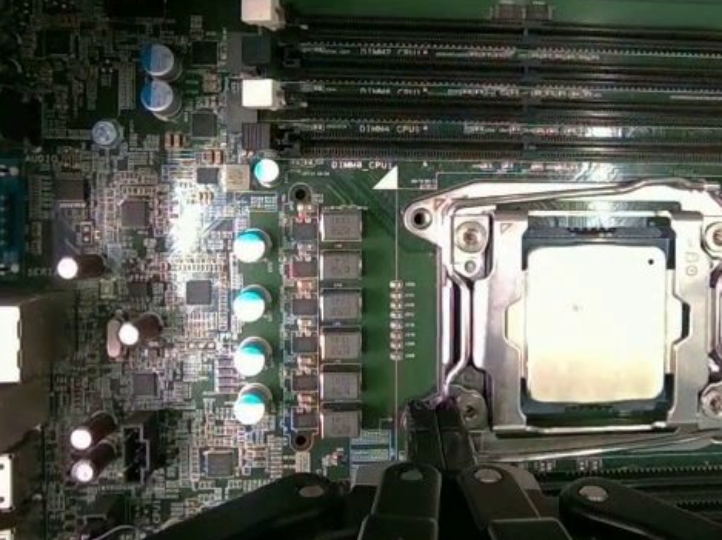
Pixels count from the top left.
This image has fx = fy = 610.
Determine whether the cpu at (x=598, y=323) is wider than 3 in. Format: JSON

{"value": false}

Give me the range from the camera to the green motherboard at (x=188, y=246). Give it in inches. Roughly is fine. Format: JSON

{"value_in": 6}

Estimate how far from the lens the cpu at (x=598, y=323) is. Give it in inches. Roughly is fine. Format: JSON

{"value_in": 7}

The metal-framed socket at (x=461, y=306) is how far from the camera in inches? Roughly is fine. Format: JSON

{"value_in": 7}

